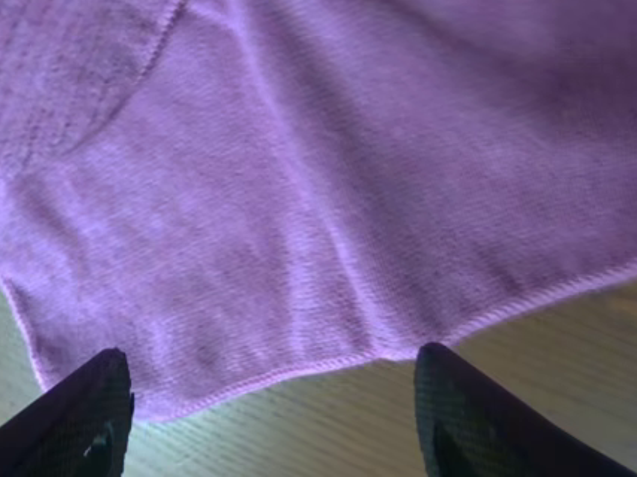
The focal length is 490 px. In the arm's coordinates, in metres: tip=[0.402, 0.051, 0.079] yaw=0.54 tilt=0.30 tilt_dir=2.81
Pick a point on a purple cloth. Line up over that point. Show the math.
Purple cloth: pixel (300, 149)
Where the gripper would land: (311, 255)
Offset right in the image ≈ -0.005 m
Offset up in the image ≈ 0.039 m
Image right, in the arm's axes = (cos(yaw), sin(yaw)) = (cos(0.54), sin(0.54)) = (0.858, 0.514)
Image up, in the arm's axes = (-sin(yaw), cos(yaw)) = (-0.514, 0.858)
Move = offset right × image right + offset up × image up = -0.005 × (0.858, 0.514) + 0.039 × (-0.514, 0.858) = (-0.024, 0.031) m
Goal = tip + move = (0.402, 0.051) + (-0.024, 0.031) = (0.378, 0.082) m
Length of the move = √((-0.024)² + 0.031²) = 0.039 m
Lined up before moving (within 0.02 m)? 0.039 ≥ 0.02, so no
